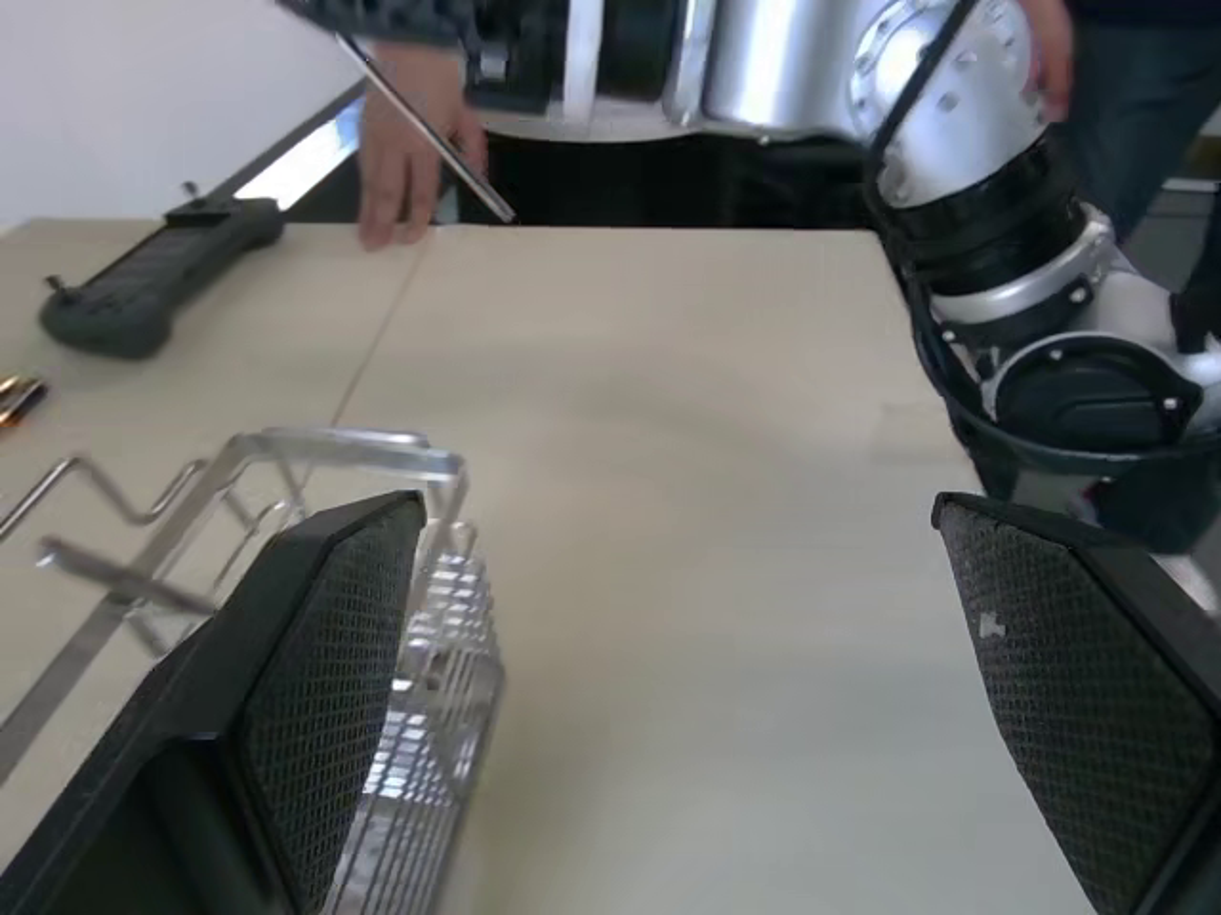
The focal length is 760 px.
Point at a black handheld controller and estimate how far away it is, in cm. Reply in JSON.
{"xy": [117, 315], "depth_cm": 53.0}
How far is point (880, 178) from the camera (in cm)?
25.3
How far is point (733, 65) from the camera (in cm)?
21.6
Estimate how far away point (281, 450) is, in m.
0.25
